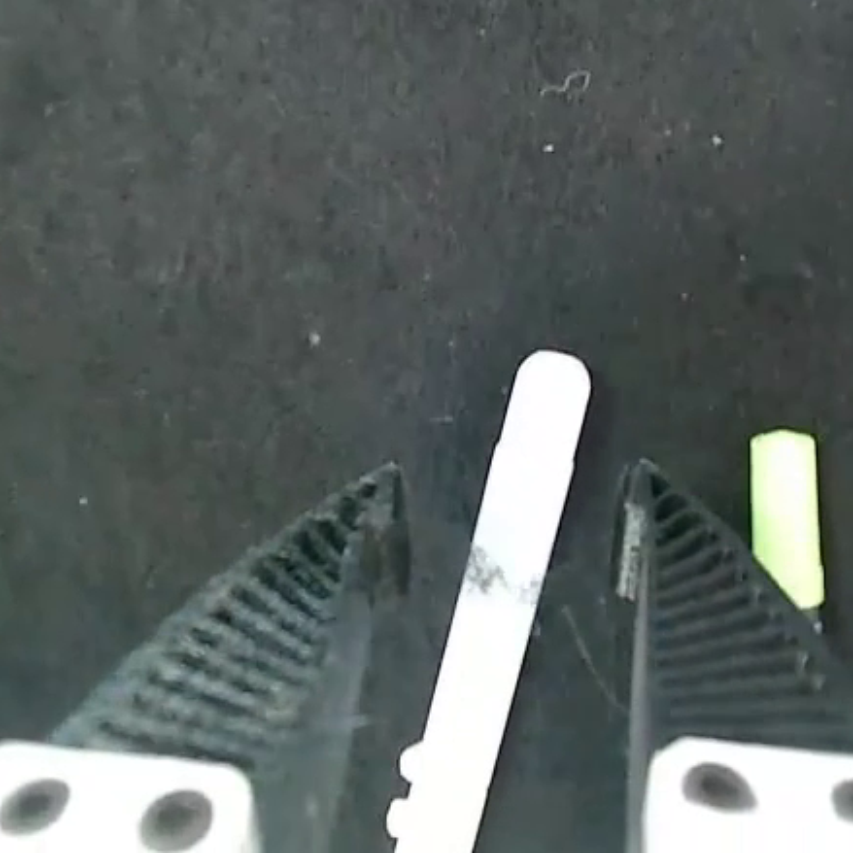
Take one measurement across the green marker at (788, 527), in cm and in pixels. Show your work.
Real span ≈ 1.1 cm
Edges: (750, 530), (820, 526)
Span in pixels = √((820 - 750)² + (530 - 526)²) = 70 px
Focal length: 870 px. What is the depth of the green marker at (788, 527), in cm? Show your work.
Distance = focal length · real span / span in pixels = 870 · 1.1 / 70 = 13.7 cm
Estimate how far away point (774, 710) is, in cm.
8.9
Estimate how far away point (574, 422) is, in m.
0.143
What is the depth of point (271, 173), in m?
0.144
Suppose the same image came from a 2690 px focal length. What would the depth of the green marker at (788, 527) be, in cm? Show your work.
Distance = focal length · real span / span in pixels = 2690 · 1.1 / 70 = 42.3 cm
